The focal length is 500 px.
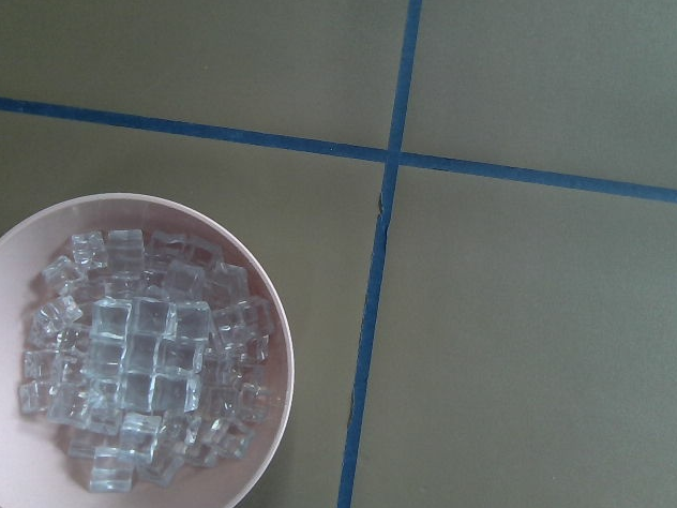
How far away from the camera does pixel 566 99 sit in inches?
14.98

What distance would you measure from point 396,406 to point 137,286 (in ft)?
0.675

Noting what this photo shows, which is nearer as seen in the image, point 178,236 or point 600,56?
point 178,236

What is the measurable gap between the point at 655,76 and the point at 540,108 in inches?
3.66

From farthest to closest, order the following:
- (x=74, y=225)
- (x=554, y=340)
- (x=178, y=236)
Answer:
(x=554, y=340), (x=178, y=236), (x=74, y=225)

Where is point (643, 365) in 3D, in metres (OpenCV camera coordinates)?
(0.231, 0.085, 0.375)

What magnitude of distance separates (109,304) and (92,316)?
0.014 m

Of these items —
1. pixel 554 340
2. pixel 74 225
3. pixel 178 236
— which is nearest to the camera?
pixel 74 225

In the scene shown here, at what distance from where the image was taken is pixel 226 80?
38.4 centimetres

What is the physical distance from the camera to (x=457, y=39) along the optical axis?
38.3 centimetres

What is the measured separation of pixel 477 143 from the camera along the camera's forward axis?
1.248 ft

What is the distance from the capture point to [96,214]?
30.6 centimetres

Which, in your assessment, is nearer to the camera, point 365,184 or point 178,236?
point 178,236

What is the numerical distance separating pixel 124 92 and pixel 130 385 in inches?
8.73

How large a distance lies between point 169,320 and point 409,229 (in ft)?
0.605

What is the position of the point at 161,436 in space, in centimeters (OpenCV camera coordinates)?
(-11.7, 12.1, 32.8)

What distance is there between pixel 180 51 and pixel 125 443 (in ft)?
0.946

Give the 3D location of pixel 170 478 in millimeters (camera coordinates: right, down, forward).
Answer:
(-110, 148, 327)

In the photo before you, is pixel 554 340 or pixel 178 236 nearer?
pixel 178 236

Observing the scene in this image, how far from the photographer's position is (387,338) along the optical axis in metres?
0.377

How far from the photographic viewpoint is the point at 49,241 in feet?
1.029

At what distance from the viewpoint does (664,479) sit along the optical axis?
37.2 centimetres

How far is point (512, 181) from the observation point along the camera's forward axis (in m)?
0.379
